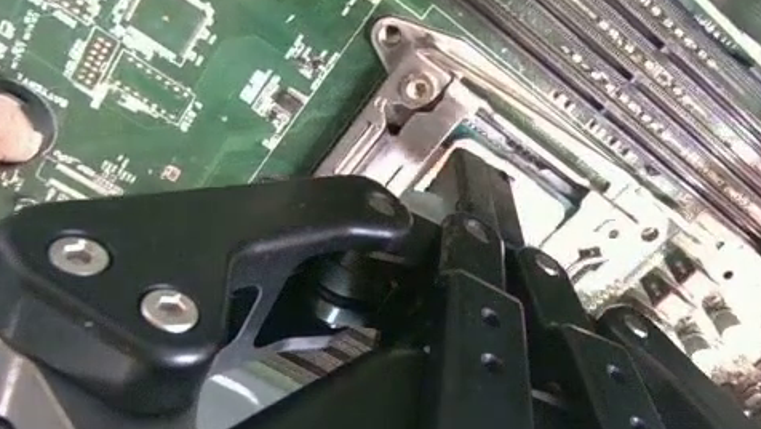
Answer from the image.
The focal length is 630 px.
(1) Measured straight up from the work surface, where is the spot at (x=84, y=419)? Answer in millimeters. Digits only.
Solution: 109
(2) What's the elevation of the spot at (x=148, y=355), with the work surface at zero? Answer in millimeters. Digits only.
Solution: 106
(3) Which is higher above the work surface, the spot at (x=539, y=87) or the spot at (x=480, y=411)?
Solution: spot at (x=480, y=411)
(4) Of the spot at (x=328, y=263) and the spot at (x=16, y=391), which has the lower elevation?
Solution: spot at (x=328, y=263)
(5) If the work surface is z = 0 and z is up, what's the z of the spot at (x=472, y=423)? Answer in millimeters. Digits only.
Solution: 107
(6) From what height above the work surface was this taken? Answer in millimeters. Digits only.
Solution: 155
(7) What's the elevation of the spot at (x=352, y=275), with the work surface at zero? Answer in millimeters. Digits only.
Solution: 67
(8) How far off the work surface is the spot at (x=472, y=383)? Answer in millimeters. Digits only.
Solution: 100
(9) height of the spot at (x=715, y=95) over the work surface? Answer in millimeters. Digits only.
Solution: 0
